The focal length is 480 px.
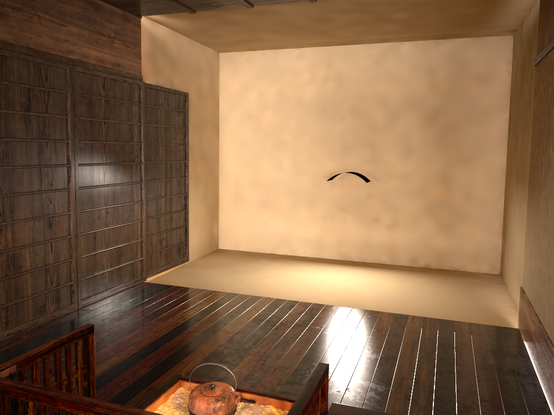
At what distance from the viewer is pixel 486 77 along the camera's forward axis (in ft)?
17.4

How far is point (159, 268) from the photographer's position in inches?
204

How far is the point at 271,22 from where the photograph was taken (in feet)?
16.1

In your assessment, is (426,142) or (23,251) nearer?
(23,251)

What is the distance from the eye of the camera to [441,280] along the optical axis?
5.18m

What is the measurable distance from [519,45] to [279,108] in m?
2.77

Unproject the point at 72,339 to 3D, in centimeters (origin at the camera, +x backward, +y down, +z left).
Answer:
(-218, 66, 93)

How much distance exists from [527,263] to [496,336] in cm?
58

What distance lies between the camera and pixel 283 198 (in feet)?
20.4

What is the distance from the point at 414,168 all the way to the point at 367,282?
152cm

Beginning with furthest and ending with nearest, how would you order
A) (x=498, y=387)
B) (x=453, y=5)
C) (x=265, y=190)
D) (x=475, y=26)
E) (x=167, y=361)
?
(x=265, y=190) > (x=475, y=26) > (x=453, y=5) > (x=167, y=361) > (x=498, y=387)

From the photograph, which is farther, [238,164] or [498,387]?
[238,164]

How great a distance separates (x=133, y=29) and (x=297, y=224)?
3.03m

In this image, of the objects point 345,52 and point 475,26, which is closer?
point 475,26

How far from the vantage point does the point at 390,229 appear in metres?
5.79

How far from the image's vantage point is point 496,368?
301 centimetres

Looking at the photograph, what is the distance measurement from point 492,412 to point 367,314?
4.99ft

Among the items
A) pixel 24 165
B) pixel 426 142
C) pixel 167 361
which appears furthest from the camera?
pixel 426 142

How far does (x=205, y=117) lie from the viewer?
6.08 meters

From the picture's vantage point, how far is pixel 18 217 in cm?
341

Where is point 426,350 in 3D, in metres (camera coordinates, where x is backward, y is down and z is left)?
(-3.27, 1.07, -1.02)

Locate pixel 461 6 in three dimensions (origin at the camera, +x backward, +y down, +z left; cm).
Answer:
(-427, -167, -164)

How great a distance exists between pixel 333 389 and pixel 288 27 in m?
3.72
